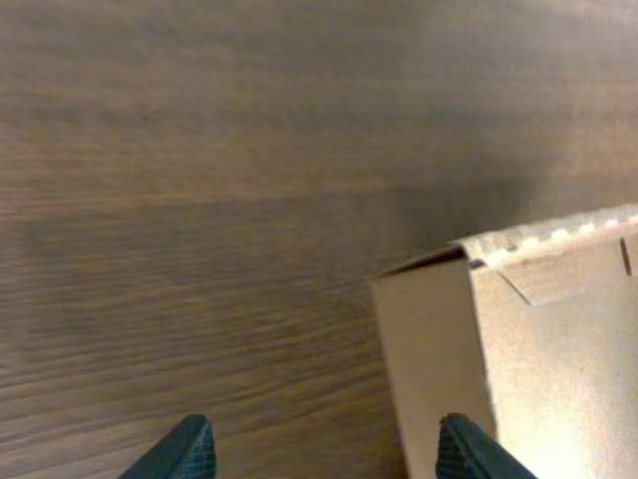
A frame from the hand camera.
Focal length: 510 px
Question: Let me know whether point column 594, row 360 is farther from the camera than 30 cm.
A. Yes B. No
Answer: B. No

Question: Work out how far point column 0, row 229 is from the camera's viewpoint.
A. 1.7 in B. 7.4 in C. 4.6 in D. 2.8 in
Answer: B. 7.4 in

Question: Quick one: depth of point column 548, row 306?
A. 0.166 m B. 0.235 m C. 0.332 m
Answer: A. 0.166 m

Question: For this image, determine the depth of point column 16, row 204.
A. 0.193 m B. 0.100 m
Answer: A. 0.193 m

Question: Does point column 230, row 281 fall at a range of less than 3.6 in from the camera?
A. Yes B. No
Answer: B. No

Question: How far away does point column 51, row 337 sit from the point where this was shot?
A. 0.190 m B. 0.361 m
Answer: A. 0.190 m

